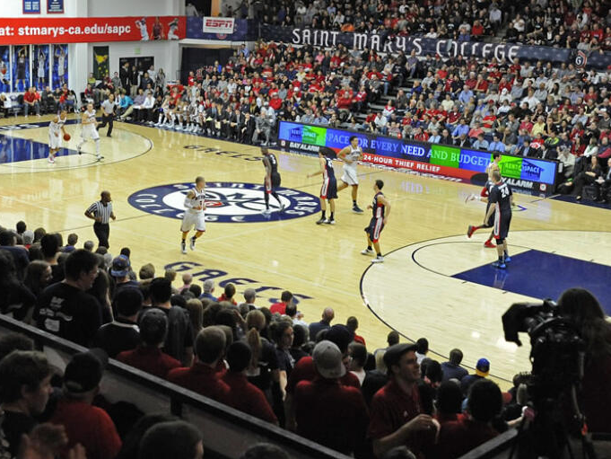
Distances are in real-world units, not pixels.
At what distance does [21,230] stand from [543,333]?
30.1 feet

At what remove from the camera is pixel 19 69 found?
3426cm

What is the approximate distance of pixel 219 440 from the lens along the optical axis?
4.58m

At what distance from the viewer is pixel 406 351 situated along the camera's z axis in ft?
17.4

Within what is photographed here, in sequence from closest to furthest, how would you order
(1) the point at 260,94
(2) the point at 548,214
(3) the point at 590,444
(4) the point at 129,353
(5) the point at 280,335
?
(3) the point at 590,444
(4) the point at 129,353
(5) the point at 280,335
(2) the point at 548,214
(1) the point at 260,94

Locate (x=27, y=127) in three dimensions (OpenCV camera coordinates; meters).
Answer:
(-9.21, -3.35, 31.22)

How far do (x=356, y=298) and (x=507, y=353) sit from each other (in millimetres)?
2809

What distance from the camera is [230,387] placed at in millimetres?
5179

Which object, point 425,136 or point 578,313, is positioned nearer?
point 578,313

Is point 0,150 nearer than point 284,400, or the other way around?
point 284,400

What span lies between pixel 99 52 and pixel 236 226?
64.7ft

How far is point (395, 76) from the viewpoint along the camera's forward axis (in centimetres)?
3101

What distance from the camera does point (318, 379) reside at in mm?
5315

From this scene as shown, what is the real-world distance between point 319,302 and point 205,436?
10109 millimetres

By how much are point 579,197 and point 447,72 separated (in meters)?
7.66

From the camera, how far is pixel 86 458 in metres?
3.78

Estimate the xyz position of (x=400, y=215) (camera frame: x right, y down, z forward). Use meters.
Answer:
(2.05, -0.31, 20.97)

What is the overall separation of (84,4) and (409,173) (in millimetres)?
16056

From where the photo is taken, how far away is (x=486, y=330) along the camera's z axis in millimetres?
13957

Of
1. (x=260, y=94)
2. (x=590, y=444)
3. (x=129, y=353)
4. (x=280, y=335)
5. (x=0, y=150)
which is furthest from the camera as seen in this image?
(x=260, y=94)

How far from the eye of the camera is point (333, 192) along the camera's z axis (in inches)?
761

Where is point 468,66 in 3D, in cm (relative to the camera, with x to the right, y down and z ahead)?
(493, -495, 2933)

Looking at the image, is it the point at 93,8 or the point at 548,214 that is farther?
the point at 93,8
